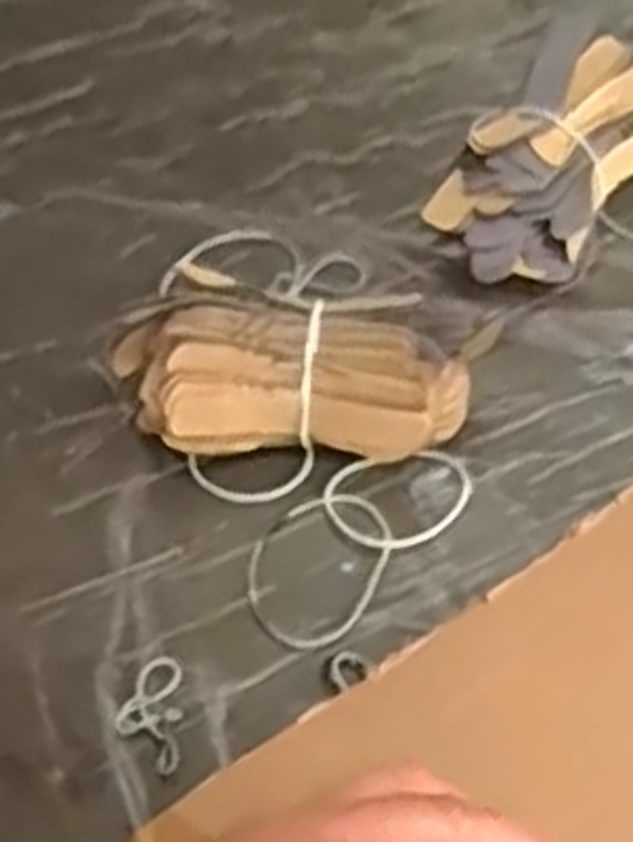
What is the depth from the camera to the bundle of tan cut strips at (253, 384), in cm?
47.9
